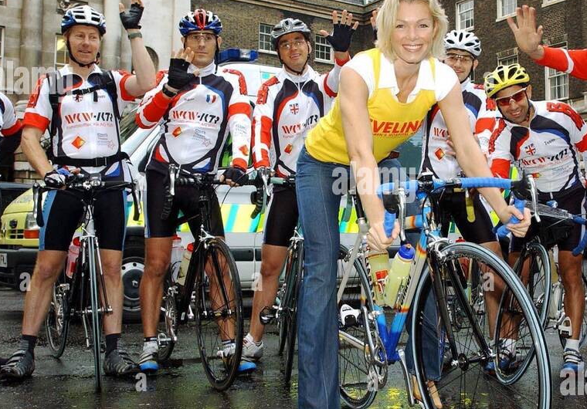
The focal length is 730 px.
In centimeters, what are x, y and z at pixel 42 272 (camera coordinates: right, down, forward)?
(-177, 49, 539)

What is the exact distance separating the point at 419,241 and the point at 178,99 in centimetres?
295

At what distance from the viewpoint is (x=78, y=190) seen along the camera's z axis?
17.4 feet

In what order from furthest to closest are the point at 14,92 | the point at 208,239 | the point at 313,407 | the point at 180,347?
the point at 14,92 → the point at 180,347 → the point at 208,239 → the point at 313,407

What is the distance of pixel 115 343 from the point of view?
5326 mm

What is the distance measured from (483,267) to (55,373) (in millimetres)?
3604

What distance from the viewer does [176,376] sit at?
5.14 metres

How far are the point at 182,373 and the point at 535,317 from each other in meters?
3.32

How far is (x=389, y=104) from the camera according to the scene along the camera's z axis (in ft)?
10.6

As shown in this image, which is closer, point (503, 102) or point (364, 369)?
point (364, 369)

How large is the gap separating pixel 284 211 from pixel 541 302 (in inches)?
76.2

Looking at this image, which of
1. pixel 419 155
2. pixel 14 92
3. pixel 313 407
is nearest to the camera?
pixel 313 407

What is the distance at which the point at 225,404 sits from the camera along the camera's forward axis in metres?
4.20

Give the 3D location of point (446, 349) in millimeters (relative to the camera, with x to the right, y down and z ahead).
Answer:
(636, 609, 2980)

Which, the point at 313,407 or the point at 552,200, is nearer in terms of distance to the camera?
the point at 313,407

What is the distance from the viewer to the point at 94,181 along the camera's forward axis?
5198 millimetres

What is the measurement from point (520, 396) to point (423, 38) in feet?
5.30

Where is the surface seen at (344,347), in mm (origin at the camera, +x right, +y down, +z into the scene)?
(277, 781, 3945)

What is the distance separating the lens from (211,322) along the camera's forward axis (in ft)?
16.1

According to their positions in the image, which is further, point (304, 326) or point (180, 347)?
point (180, 347)

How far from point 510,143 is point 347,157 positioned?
96.7 inches

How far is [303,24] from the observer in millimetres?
5725

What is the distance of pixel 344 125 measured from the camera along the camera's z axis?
313 cm
